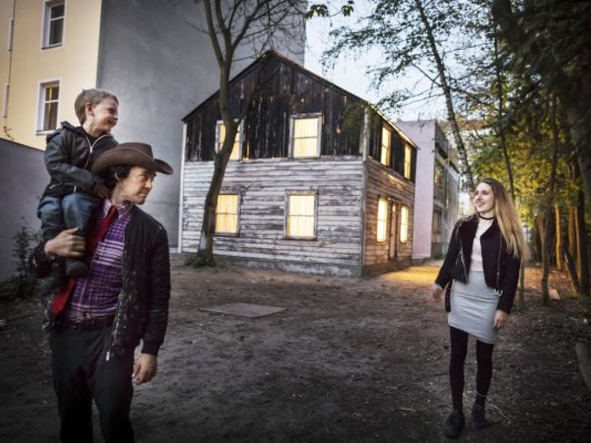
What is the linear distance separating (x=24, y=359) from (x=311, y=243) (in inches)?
449

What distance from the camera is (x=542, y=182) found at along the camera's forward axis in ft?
48.8

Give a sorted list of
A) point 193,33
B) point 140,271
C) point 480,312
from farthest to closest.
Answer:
point 193,33
point 480,312
point 140,271

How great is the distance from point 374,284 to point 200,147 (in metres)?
9.68

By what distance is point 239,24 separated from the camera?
26030 mm

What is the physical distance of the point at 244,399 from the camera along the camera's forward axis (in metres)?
4.26

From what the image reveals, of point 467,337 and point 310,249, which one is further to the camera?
point 310,249

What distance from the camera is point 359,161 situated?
1527cm

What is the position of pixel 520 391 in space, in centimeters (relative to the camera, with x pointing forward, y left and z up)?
(471, -254, -192)

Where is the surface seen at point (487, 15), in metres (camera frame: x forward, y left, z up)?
(9.62, -4.42, 4.74)

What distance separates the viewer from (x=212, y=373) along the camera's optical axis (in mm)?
5017

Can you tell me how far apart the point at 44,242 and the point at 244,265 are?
14.7 metres

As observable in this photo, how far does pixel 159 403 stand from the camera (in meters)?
4.11

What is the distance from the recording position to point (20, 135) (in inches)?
726

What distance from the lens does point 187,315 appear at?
8.05m

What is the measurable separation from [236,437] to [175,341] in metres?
3.11

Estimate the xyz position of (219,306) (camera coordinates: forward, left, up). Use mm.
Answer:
(8967, 1609, -1810)

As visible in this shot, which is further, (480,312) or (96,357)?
(480,312)

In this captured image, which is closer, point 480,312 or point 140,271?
point 140,271

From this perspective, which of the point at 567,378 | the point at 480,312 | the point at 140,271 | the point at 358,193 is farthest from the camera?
the point at 358,193

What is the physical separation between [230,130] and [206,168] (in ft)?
9.91

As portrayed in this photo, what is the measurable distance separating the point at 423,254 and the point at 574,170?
16.1 meters

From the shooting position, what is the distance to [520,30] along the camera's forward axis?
6274mm
